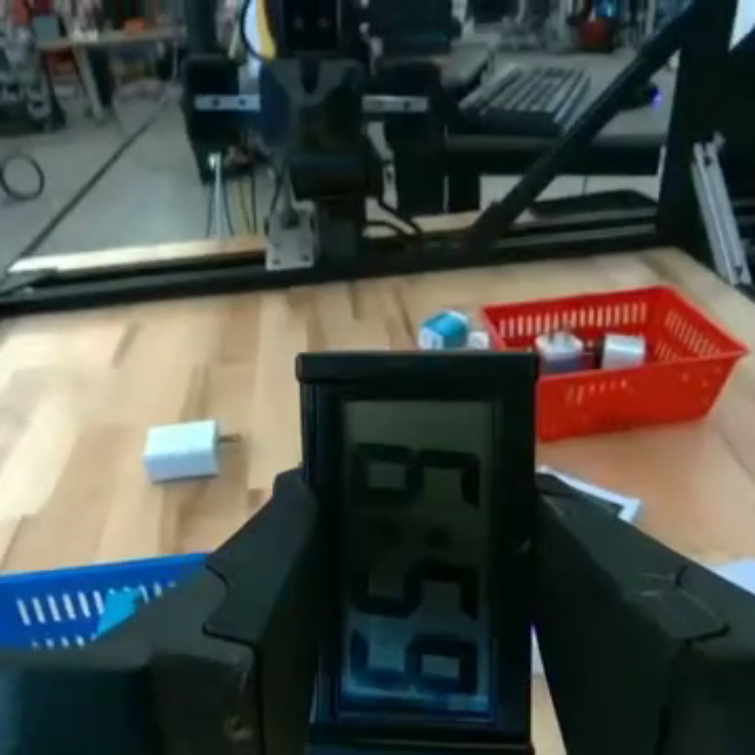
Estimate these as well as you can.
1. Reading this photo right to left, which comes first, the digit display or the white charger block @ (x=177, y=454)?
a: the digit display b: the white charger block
a
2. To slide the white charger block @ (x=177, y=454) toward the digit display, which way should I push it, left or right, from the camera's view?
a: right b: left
a
